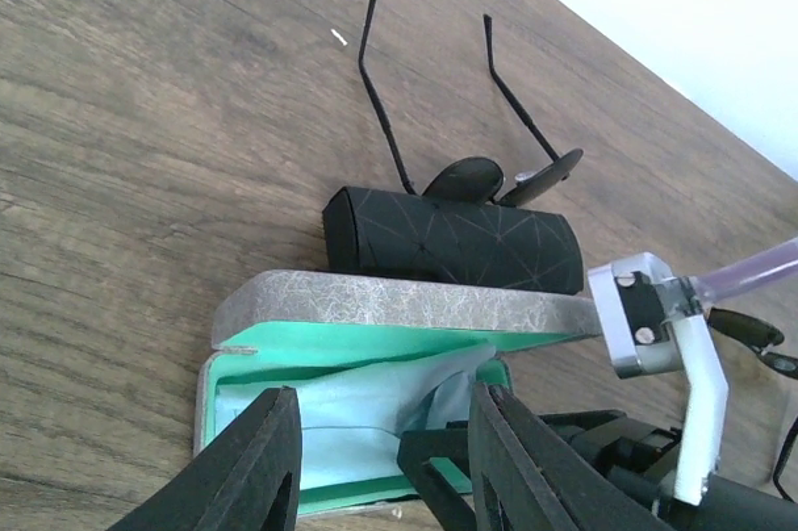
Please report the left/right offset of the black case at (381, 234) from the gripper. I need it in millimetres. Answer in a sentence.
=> Centering the tool tip on the black case calls for a sideways translation of 1 mm to the left.
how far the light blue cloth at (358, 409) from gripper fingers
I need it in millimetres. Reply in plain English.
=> Straight-line range from the fingertips to the light blue cloth: 143 mm.
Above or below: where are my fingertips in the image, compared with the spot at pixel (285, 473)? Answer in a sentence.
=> The fingertips appear above the spot at pixel (285, 473) in the image.
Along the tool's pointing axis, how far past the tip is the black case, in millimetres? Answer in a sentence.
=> The along-axis distance from the fingertips to the black case works out to 152 mm.
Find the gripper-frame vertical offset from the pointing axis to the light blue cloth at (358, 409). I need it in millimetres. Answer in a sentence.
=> The TCP, moving up or down in the gripper's frame to center on the light blue cloth at (358, 409), needs to go 98 mm down.
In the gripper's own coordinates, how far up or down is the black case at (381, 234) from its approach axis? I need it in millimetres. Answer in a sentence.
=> The gripper's vertical error to the black case at (381, 234), expressed in its own frame, is 35 mm down.
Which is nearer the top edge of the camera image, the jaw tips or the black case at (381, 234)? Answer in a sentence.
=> The black case at (381, 234) is closer to the top edge than the jaw tips.
